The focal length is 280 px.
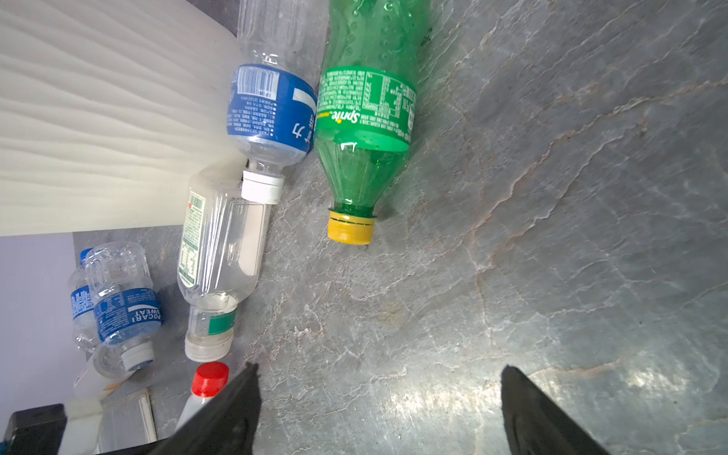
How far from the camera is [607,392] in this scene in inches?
5.35

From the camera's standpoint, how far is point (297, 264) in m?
0.26

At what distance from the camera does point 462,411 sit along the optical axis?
17.7cm

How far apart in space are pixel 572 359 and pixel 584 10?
0.17m

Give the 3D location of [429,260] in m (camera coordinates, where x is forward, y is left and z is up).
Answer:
(0.188, -0.046, -0.021)

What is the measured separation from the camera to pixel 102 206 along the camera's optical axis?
23.3cm

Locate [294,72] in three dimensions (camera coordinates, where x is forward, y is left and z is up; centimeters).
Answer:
(20.1, 4.9, 10.4)

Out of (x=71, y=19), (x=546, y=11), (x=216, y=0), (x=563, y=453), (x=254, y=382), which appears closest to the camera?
(x=563, y=453)

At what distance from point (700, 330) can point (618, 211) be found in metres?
0.06

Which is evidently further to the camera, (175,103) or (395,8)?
(175,103)

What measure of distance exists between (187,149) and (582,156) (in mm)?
289

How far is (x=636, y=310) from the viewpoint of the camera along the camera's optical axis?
129 mm

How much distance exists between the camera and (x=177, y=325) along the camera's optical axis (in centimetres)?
39.2

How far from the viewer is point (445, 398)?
0.602ft

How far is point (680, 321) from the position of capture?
0.12 m

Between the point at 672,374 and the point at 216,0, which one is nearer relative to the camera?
the point at 672,374

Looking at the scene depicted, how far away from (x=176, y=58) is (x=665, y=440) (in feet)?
1.25

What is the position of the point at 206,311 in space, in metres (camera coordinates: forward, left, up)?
(0.265, 0.143, -0.072)

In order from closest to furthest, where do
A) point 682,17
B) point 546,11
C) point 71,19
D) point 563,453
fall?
point 563,453 → point 682,17 → point 546,11 → point 71,19

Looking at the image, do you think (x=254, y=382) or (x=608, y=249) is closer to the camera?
(x=254, y=382)

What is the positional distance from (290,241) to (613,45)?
255 mm

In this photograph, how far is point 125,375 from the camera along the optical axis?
42.0 centimetres

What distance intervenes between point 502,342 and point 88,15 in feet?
1.05
